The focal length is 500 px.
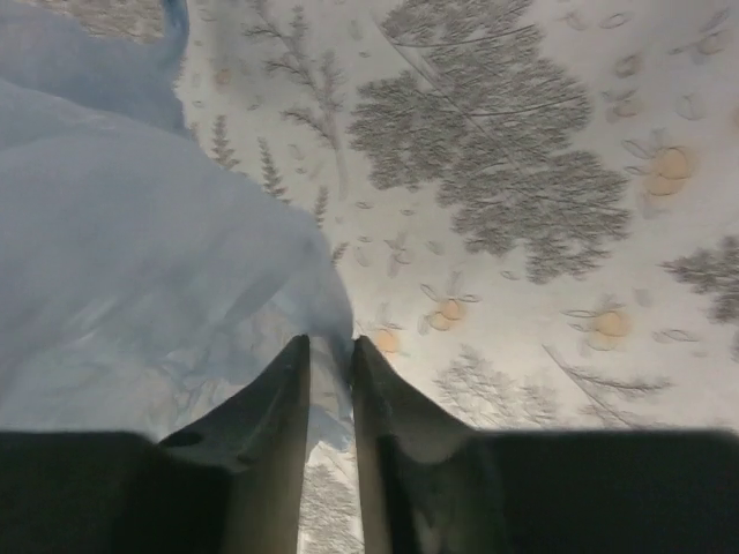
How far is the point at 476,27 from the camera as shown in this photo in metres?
0.19

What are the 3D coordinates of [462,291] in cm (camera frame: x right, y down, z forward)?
(3.9, 0.6, 21.6)

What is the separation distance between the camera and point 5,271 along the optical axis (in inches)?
6.17

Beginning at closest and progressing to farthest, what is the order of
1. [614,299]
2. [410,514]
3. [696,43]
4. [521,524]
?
[521,524]
[410,514]
[696,43]
[614,299]

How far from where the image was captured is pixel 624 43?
0.17 m

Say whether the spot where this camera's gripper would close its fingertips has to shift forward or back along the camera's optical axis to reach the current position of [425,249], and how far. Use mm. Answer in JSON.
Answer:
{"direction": "forward", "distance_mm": 71}

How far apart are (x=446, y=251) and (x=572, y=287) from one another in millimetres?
51

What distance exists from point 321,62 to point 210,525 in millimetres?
216

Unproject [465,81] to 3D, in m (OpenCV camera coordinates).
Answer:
(0.037, -0.077, 0.200)

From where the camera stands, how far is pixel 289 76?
0.23 m

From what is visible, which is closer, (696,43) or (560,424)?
(696,43)

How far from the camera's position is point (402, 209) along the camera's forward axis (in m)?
0.22

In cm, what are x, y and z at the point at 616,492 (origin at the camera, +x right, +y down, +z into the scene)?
(1.5, 1.3, 3.2)

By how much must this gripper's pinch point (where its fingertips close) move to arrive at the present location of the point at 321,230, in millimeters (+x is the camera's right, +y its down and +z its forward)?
(-12, -43, 93)

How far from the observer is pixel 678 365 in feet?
0.61

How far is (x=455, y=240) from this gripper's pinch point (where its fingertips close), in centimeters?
8.8

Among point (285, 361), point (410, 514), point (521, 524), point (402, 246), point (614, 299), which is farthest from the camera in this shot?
point (402, 246)

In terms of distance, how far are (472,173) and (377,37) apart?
2.80 inches

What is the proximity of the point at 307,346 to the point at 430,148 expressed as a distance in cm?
11.6

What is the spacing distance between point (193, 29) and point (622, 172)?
214 millimetres

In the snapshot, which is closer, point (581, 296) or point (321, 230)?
point (581, 296)

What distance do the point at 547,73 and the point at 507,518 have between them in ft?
0.62

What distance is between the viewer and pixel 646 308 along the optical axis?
18.7cm

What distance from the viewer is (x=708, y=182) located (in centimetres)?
17.3

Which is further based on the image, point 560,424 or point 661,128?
point 560,424

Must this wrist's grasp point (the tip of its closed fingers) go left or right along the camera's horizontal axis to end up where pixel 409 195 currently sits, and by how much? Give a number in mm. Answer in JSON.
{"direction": "right", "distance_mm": 29}

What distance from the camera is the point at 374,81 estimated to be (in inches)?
8.49
